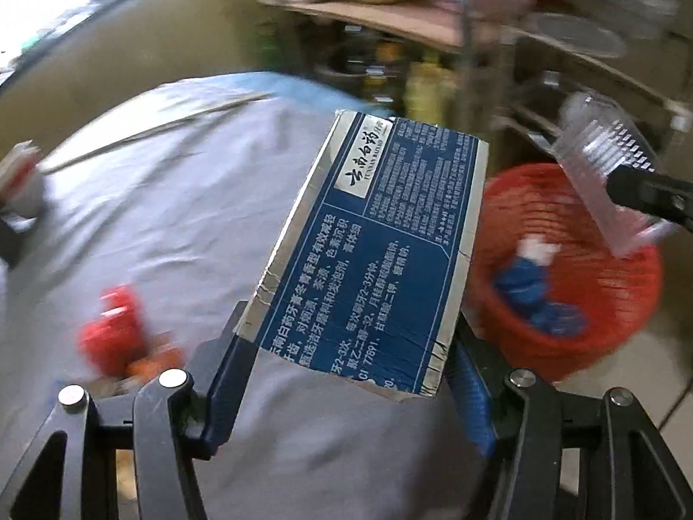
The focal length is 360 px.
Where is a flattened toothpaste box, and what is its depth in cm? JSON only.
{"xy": [374, 248], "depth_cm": 9.9}
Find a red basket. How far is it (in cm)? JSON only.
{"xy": [579, 277], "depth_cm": 41.4}
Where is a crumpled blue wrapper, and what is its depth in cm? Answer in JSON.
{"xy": [538, 301], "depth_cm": 37.8}
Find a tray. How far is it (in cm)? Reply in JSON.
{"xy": [602, 160], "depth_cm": 13.9}
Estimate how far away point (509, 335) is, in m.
0.294
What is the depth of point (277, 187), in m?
0.375
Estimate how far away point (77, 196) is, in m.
0.459
